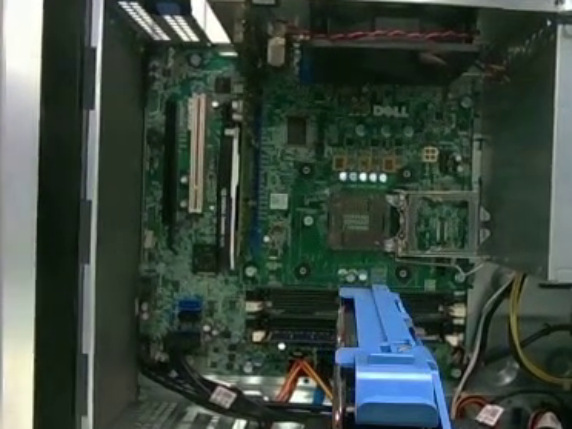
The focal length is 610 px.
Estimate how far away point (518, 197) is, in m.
0.37
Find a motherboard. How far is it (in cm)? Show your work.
Pixel: (294, 186)
Edge pixels: (143, 210), (477, 210)
Size in pixels = 477 - 143 = 334 px
Real size ≈ 24.6 cm
Distance = focal length * real size / size in pixels = 610 * 24.6 / 334 = 44.9 cm
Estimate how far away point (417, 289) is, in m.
0.46
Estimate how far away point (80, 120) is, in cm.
29.8
